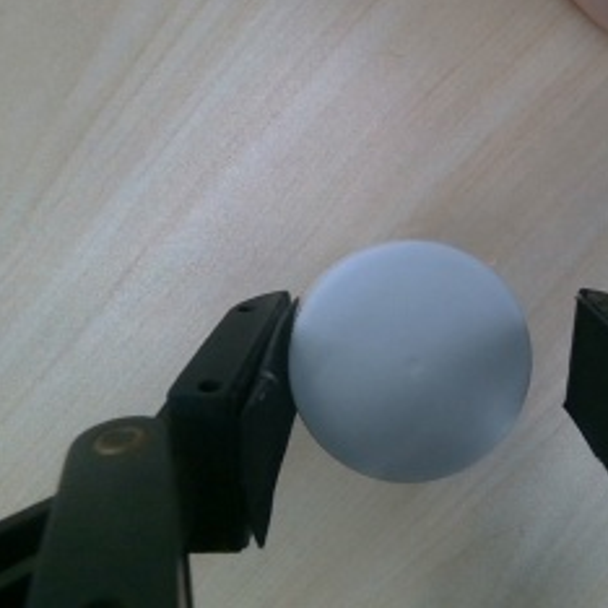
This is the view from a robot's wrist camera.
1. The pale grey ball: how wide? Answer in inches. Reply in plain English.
The true width of the pale grey ball is 1.6 inches.
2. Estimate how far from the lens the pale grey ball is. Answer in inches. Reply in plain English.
The camera sees the pale grey ball at a depth of 3.6 inches.
